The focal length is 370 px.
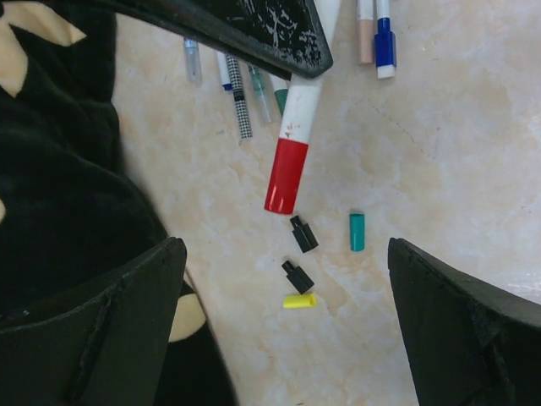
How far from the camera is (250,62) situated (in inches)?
5.53

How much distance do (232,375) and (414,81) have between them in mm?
359

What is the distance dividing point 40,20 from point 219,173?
0.231 metres

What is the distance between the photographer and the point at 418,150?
271 mm

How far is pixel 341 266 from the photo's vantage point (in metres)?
0.322

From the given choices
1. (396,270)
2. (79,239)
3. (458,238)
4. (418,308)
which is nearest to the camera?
(418,308)

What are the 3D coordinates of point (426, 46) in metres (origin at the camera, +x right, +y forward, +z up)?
(0.112, 0.255, 0.112)

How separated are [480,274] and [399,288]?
171 mm

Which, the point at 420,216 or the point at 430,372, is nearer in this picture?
the point at 430,372

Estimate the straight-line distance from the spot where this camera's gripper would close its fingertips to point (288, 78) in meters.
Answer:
0.071

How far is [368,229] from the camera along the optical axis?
0.302 meters

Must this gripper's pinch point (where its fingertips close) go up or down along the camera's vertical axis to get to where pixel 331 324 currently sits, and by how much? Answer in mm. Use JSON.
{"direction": "down", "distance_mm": 94}

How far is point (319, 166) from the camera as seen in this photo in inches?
12.42

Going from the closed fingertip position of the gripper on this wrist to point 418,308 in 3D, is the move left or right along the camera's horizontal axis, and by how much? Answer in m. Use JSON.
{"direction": "right", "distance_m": 0.040}

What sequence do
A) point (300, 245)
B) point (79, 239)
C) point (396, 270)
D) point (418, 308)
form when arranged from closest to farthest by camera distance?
point (418, 308)
point (396, 270)
point (300, 245)
point (79, 239)

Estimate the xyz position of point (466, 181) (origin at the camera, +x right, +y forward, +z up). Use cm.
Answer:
(14.2, 25.7, 1.6)

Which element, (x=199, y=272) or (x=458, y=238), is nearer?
(x=458, y=238)

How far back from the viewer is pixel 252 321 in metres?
0.388

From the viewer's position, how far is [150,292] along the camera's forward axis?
0.113 m

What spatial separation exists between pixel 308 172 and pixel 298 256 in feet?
0.265

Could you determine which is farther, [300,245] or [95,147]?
[95,147]

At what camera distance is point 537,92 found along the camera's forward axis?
22.6 cm

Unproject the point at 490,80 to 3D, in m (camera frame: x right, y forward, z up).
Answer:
(0.149, 0.238, 0.082)

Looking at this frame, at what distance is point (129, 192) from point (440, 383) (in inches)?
14.51

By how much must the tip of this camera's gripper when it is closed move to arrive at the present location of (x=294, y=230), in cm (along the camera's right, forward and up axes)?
(1.6, 17.9, -0.5)

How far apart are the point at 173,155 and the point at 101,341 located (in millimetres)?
337

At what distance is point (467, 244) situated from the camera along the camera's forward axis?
0.867 ft
